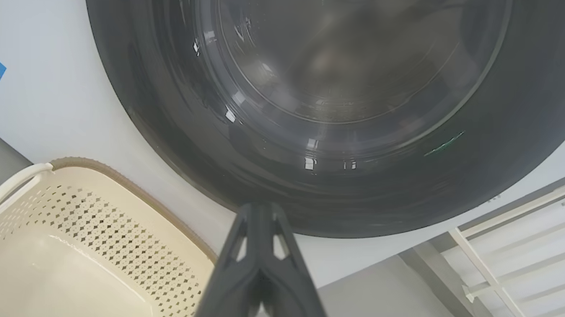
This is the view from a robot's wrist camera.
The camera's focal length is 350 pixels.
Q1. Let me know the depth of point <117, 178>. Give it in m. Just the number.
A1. 0.458

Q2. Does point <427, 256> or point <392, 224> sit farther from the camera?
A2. point <427, 256>

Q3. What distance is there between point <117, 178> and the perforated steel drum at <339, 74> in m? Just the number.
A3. 0.312

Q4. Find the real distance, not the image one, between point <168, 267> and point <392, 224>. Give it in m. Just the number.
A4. 0.332

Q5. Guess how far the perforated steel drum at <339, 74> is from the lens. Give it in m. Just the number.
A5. 0.397

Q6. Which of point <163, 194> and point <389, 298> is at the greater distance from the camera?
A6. point <389, 298>

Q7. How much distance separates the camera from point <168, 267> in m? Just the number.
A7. 0.523

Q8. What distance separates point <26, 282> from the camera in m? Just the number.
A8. 0.428

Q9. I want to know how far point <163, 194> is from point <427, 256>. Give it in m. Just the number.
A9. 1.438

